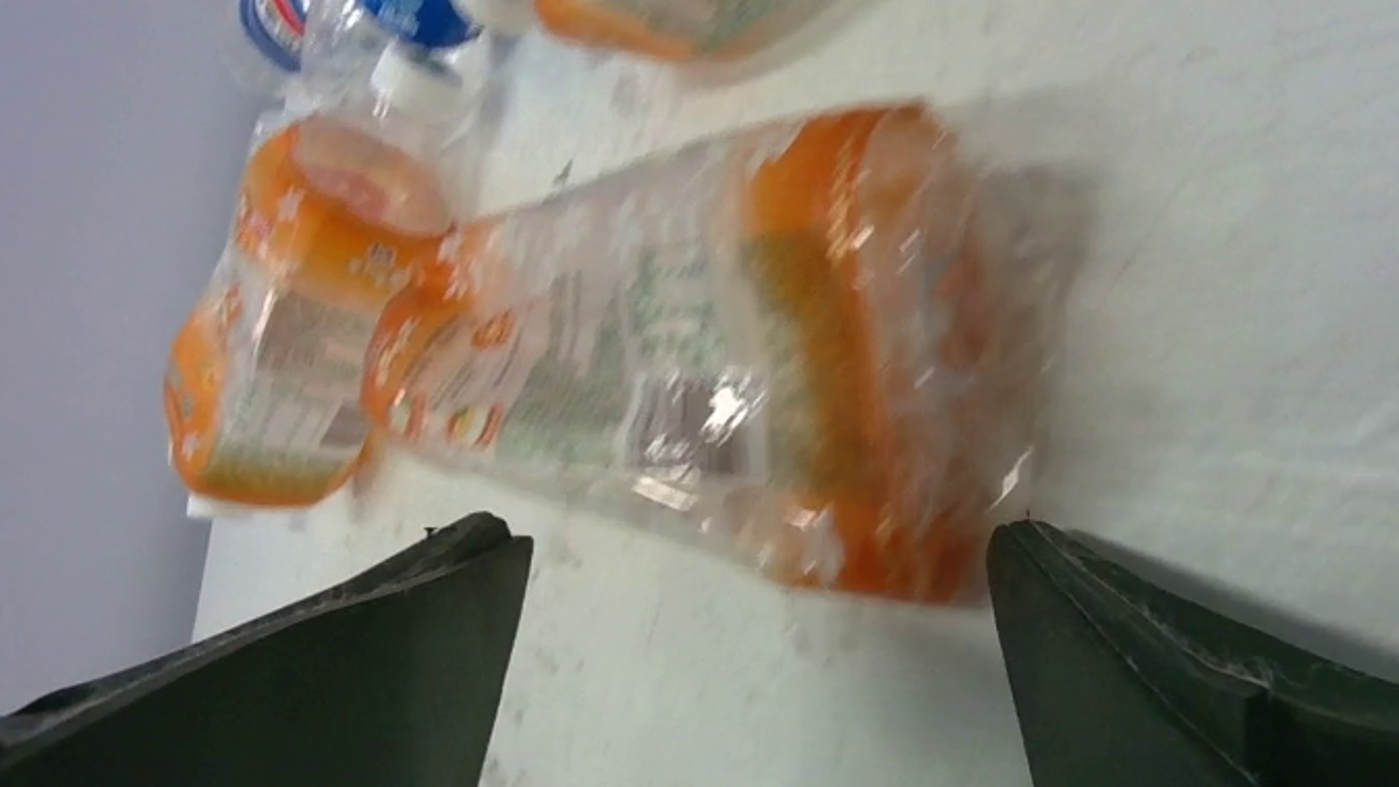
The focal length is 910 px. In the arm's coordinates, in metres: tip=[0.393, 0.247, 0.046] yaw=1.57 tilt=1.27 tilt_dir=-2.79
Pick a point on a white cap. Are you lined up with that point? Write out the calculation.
White cap: at (503, 17)
Spot straight below the gripper: (898, 548)
Offset right in the picture ≈ -0.115 m
Offset up in the picture ≈ 0.166 m
Picture right, in the arm's axes = (cos(yaw), sin(yaw)) = (cos(1.57), sin(1.57)) = (0.001, 1.000)
Picture up, in the arm's axes = (-sin(yaw), cos(yaw)) = (-1.000, 0.001)
Move = offset right × picture right + offset up × picture up = -0.115 × (0.001, 1.000) + 0.166 × (-1.000, 0.001) = (-0.166, -0.115) m
Target = tip + move = (0.393, 0.247) + (-0.166, -0.115) = (0.227, 0.132) m
Distance to move = √((-0.166)² + (-0.115)²) = 0.202 m
Lined up (within 0.02 m)? 0.202 ≥ 0.02, so no
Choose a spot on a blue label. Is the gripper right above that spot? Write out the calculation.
Blue label: at (409, 13)
Spot straight below the gripper: (898, 548)
Offset right in the picture ≈ -0.186 m
Offset up in the picture ≈ 0.207 m
Picture right, in the arm's axes = (cos(yaw), sin(yaw)) = (cos(1.57), sin(1.57)) = (0.001, 1.000)
Picture up, in the arm's axes = (-sin(yaw), cos(yaw)) = (-1.000, 0.001)
Move = offset right × picture right + offset up × picture up = -0.186 × (0.001, 1.000) + 0.207 × (-1.000, 0.001) = (-0.207, -0.186) m
Target = tip + move = (0.393, 0.247) + (-0.207, -0.186) = (0.186, 0.061) m
Distance to move = √((-0.207)² + (-0.186)²) = 0.278 m
Lined up (within 0.02 m)? 0.278 ≥ 0.02, so no
